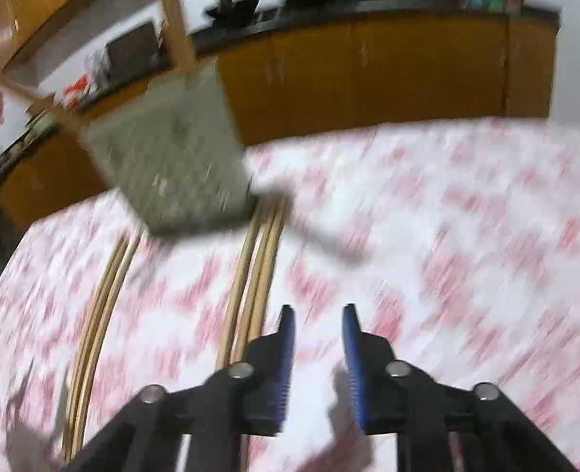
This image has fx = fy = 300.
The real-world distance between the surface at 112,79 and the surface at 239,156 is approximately 2.11 m.
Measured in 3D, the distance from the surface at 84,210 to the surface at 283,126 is 1.15 m.
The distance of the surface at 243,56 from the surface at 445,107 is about 1.02 m.
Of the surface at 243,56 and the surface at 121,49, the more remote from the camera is the surface at 121,49.
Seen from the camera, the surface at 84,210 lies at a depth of 0.43 m.
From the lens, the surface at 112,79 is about 1.61 m away.
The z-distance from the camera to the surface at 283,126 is 1.41 m.
